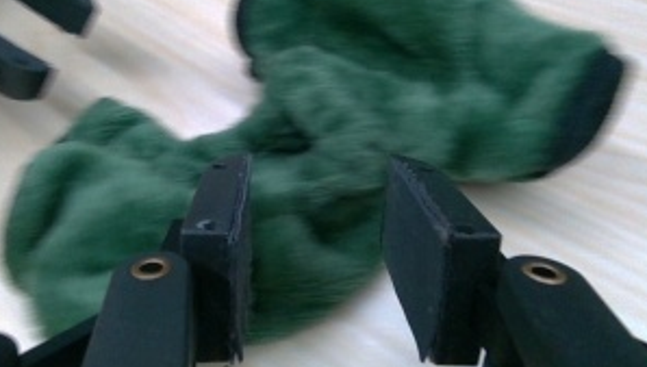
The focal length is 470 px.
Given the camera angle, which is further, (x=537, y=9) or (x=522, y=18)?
(x=537, y=9)

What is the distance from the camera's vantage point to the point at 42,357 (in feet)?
0.202

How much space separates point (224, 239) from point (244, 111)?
0.589ft

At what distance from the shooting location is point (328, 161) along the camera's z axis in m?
0.160

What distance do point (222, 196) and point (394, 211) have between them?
3.9 centimetres

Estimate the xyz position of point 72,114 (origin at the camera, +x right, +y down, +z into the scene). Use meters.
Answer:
(-0.139, -0.038, 0.246)

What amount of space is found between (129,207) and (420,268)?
0.095m

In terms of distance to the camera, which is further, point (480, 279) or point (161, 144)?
point (161, 144)

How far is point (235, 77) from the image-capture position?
259 millimetres

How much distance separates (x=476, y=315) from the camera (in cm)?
8.1

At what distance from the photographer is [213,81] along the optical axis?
0.258 m

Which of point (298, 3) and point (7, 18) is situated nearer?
point (298, 3)

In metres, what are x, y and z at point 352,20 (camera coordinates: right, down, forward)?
(0.012, -0.068, 0.195)

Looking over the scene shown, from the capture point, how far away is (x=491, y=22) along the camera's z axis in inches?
6.87

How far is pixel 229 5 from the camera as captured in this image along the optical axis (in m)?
0.299

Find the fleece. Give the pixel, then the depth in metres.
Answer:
[322,146], 0.161 metres

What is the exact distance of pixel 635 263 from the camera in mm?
196

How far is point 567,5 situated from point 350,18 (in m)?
0.165
